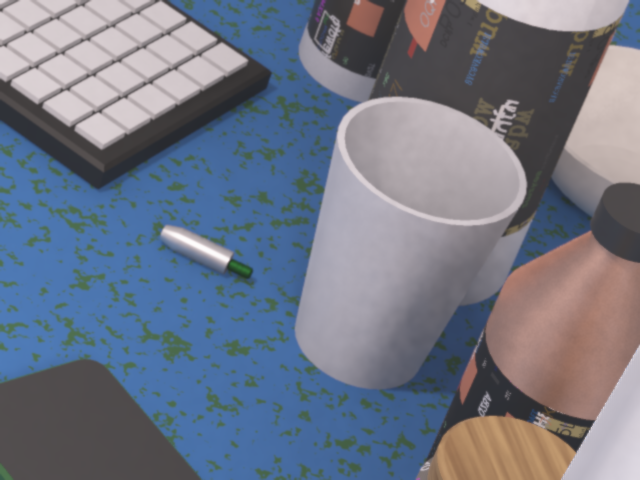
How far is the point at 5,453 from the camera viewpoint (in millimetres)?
1058

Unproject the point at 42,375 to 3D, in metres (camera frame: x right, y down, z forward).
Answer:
(-0.111, 0.054, 1.098)

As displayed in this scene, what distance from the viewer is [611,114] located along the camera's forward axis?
4.433 feet

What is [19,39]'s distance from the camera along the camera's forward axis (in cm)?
125.2

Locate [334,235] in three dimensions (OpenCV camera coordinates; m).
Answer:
(0.006, -0.002, 1.123)

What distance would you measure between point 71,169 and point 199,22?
13.1 centimetres

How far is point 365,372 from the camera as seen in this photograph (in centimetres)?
115.5

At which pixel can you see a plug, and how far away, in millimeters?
(203,251), 1187 millimeters

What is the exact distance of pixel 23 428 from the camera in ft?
3.516

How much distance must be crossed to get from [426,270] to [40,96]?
0.216 m

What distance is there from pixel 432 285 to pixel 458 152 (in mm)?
69

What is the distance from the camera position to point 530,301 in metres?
1.011

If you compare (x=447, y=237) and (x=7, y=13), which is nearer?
(x=447, y=237)

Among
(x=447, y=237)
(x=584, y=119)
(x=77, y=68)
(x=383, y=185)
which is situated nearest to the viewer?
(x=447, y=237)

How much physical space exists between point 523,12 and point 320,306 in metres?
0.149

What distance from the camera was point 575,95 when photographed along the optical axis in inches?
45.79

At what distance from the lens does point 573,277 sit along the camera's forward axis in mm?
1003

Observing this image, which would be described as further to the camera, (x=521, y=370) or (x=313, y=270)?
(x=313, y=270)
